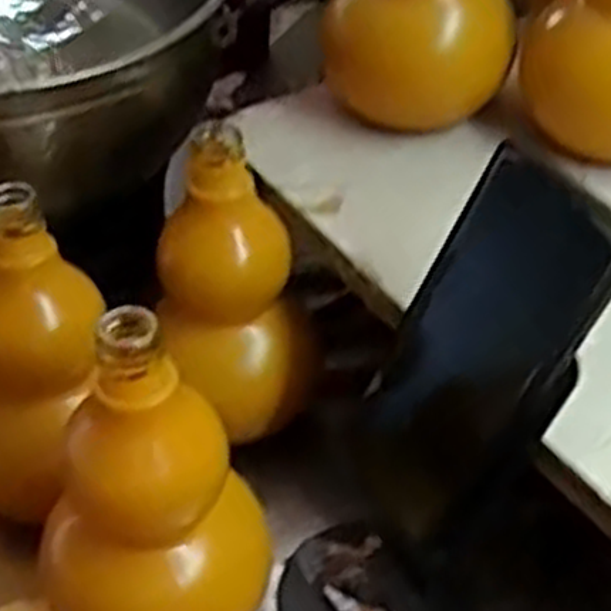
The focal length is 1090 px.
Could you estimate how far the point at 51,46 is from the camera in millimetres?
643

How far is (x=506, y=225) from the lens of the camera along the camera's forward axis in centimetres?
43.7

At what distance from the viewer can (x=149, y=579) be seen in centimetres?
45.8

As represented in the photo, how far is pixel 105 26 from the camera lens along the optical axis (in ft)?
2.266

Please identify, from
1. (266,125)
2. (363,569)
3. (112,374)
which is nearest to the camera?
(112,374)

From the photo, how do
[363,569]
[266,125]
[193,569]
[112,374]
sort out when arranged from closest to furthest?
[112,374]
[193,569]
[363,569]
[266,125]

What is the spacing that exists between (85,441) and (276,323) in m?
0.173

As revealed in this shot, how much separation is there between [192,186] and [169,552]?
0.599 ft

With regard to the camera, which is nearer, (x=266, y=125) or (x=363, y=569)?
(x=363, y=569)

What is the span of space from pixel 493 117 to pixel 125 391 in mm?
288

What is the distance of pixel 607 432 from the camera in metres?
0.438

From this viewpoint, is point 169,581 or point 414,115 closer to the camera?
point 169,581

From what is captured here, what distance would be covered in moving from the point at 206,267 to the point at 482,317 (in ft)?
0.523

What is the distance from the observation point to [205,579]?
46.3 centimetres

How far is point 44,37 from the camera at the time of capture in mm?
634

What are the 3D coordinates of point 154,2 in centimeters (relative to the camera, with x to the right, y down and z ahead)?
(-10.3, -20.6, 74.0)

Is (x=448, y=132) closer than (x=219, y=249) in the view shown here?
No

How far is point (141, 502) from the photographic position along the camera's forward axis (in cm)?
42.2

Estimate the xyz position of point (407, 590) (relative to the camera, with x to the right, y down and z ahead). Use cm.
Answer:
(4.8, 13.5, 52.1)

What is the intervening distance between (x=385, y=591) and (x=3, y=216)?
25.0 cm

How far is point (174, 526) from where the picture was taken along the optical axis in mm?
433

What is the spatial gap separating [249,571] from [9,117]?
0.826 feet

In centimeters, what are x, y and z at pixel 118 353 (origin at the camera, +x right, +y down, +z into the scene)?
(-7.0, 1.8, 40.3)
